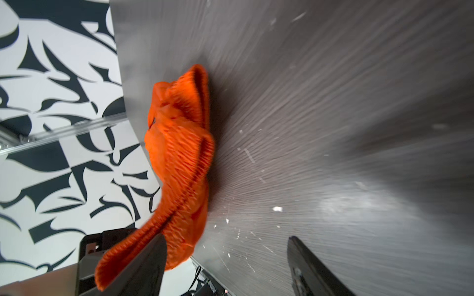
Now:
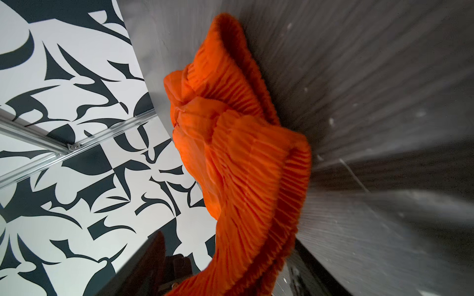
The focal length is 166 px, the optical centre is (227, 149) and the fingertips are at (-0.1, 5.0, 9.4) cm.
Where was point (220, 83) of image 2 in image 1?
[185, 99]
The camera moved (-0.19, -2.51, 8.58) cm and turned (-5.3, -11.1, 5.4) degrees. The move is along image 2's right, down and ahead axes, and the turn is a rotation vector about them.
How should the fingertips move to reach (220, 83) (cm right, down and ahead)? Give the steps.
Same point in image 1: (185, 99)
Lens distortion: small
Without the rotation = (185, 99) rotated by (5.3, 11.1, -5.4) degrees = (212, 86)
Parallax in x = 212 - 220 = -8 px, too small to triangulate
Depth ≈ 8.8 cm
Right of the camera ≈ -0.4 cm
Down from the camera ≈ -3.3 cm
Offset = (right, down, depth) - fingertips = (-0.4, -3.3, 8.8) - (-0.1, 5.0, 9.4) = (-0.3, -8.3, -0.6) cm
Is that point where the fingertips would close? no
